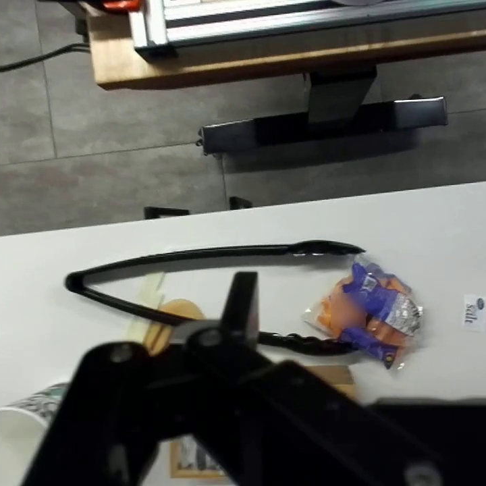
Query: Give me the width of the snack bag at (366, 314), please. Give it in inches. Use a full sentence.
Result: A gripper closing on the snack bag at (366, 314) needs an opening of about 3.6 in.
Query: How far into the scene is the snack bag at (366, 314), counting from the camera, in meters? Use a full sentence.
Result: The range from the camera to the snack bag at (366, 314) is 0.490 m.
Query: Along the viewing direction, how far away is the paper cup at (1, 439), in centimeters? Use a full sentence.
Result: From where the picture was taken, the paper cup at (1, 439) is about 44.3 cm away.
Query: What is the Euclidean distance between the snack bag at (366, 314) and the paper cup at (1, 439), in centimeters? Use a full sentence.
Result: A string stretched from the snack bag at (366, 314) to the paper cup at (1, 439) would measure 35.3 cm.
